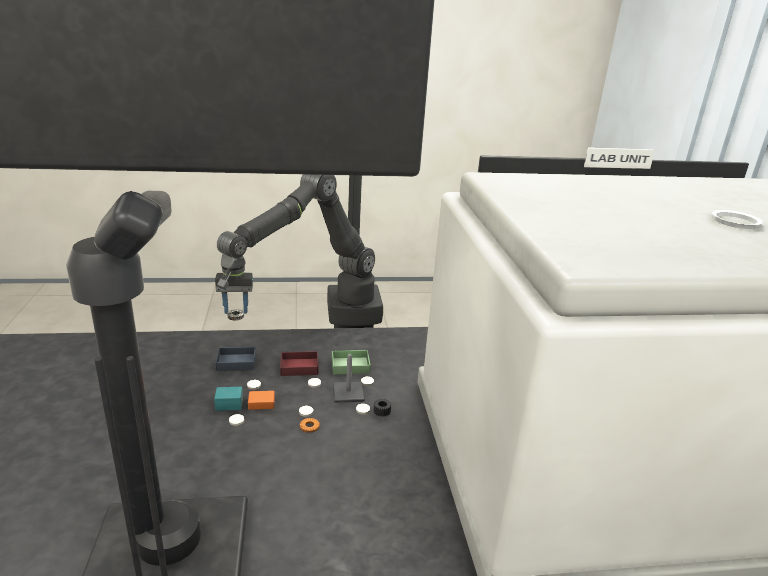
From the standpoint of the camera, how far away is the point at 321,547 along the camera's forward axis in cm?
138.2

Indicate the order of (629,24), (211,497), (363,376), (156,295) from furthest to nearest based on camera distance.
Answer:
(156,295)
(629,24)
(363,376)
(211,497)

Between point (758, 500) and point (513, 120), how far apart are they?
3.383m

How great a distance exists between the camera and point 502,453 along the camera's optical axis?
1185 millimetres

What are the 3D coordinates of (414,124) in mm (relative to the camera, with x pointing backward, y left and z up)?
(-1065, -56, 299)

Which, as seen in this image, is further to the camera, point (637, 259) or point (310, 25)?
point (637, 259)

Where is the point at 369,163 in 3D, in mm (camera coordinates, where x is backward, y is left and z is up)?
(-1087, 27, 232)

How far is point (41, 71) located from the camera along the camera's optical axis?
94.8 cm

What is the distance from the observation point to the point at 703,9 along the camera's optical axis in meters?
3.040

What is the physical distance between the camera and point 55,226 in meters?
4.101

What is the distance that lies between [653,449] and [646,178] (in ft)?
2.787

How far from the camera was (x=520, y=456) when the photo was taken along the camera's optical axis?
1.109 meters

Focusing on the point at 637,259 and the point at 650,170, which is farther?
the point at 650,170

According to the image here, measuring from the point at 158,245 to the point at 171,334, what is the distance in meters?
2.283

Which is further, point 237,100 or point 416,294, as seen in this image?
point 416,294

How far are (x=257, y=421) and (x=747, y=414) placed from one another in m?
1.280

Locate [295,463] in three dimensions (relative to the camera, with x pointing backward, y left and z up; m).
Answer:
(-1.626, 0.247, -0.490)

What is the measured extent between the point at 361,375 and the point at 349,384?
0.127 metres

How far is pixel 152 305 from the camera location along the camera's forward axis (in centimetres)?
398.8

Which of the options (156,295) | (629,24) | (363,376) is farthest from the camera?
(156,295)

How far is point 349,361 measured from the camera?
186.5cm

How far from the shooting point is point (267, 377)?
1985 mm

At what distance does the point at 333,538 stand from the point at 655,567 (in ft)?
2.418
